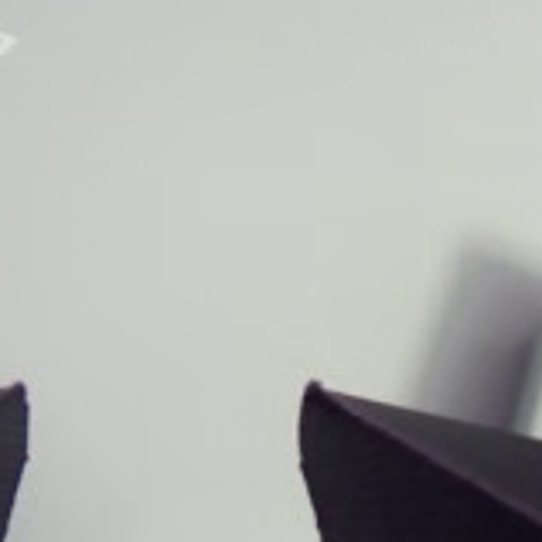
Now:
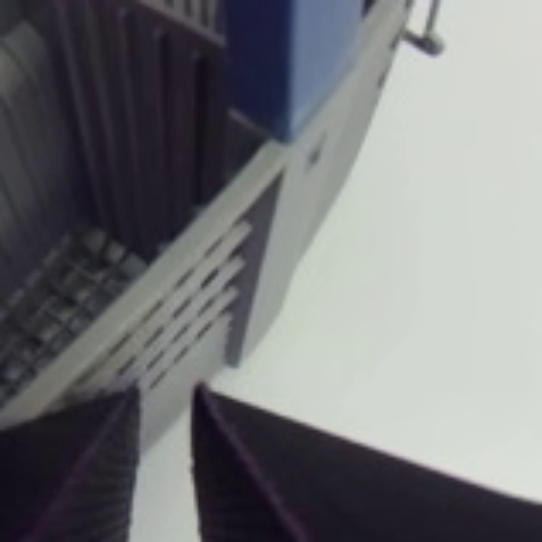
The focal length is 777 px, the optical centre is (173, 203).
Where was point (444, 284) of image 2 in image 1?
out of view
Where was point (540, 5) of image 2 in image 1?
[29, 158]
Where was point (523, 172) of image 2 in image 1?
out of view
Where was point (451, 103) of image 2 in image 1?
out of view
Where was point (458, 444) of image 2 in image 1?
out of view
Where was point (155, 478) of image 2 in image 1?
out of view
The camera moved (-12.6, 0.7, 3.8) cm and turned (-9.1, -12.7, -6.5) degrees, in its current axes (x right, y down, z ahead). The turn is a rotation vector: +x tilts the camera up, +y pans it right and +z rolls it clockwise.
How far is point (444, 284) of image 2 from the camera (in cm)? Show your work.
Match in image 1: out of view, so can't triangulate
Estimated depth ≈ 21.8 cm
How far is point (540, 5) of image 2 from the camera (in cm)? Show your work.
Match in image 1: (29, 158)
Lens distortion: too large to triangulate
Estimated depth ≈ 26.9 cm
